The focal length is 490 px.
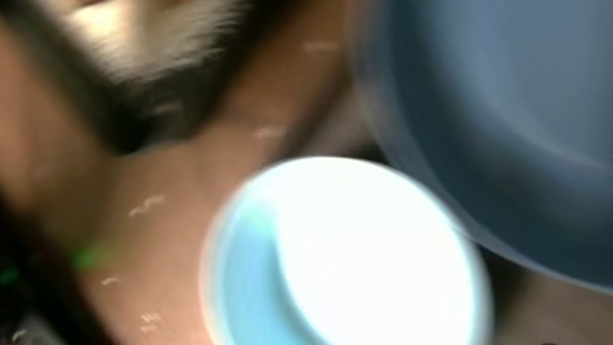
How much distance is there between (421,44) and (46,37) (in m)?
0.255

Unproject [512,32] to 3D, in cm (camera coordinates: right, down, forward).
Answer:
(8.9, -6.0, 22.2)

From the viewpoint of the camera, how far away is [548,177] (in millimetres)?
216

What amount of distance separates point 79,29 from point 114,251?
0.148m

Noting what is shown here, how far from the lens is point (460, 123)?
0.226 meters

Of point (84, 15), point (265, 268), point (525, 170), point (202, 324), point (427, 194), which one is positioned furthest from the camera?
point (84, 15)

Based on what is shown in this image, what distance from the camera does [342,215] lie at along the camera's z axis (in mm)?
251

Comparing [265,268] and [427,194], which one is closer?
[427,194]

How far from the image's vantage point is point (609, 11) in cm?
20.9

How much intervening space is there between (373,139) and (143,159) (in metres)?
0.148

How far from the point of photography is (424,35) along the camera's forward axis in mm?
222

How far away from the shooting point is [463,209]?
0.642ft

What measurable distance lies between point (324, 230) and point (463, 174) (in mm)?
77

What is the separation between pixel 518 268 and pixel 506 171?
4.4cm

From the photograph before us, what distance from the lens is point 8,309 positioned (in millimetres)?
317

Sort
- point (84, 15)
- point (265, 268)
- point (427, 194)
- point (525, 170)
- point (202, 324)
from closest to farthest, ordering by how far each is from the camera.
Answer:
point (427, 194) → point (525, 170) → point (265, 268) → point (202, 324) → point (84, 15)

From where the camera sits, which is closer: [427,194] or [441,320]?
[427,194]

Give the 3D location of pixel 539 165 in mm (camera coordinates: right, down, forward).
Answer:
(101, -3, 218)

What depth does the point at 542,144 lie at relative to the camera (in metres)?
0.218

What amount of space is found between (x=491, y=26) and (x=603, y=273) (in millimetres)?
114

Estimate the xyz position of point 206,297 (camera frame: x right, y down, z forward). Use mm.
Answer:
(-61, 76, 290)

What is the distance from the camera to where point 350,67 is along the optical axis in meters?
0.254
